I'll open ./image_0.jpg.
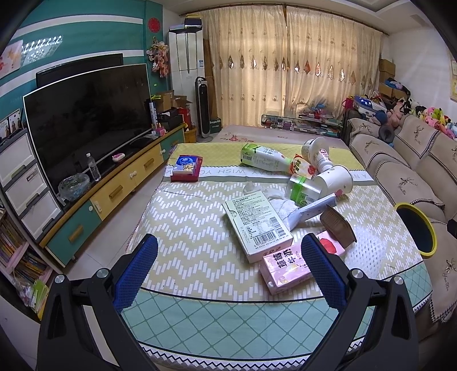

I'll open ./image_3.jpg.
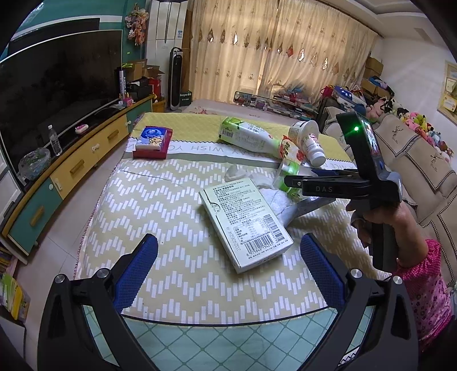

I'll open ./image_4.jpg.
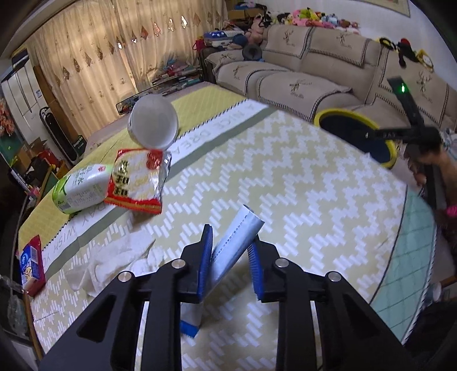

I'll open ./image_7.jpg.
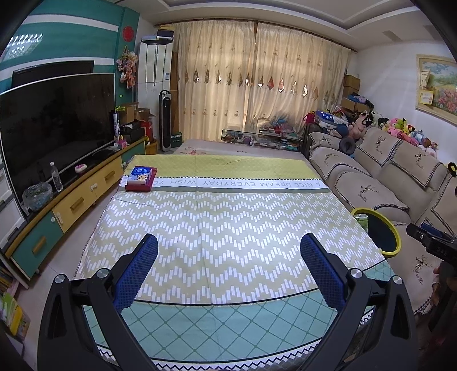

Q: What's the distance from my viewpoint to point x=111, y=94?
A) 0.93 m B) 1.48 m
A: B) 1.48 m
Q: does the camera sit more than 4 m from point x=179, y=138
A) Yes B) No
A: B) No
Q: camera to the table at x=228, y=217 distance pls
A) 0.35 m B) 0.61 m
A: A) 0.35 m
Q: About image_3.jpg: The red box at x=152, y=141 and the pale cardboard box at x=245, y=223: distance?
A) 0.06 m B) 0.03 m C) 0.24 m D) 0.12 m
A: C) 0.24 m
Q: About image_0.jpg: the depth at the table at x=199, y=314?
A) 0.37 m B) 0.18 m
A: B) 0.18 m
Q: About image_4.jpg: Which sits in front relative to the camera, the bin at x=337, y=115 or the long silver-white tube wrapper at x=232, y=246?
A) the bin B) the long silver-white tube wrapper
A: B) the long silver-white tube wrapper
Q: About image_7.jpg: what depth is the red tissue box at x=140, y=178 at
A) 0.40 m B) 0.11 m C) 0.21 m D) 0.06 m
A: A) 0.40 m
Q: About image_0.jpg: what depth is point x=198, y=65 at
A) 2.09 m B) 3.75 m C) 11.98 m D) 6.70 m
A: A) 2.09 m
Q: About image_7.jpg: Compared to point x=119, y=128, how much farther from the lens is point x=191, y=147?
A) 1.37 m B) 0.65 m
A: B) 0.65 m
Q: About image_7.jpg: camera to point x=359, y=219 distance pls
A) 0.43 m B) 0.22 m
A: A) 0.43 m
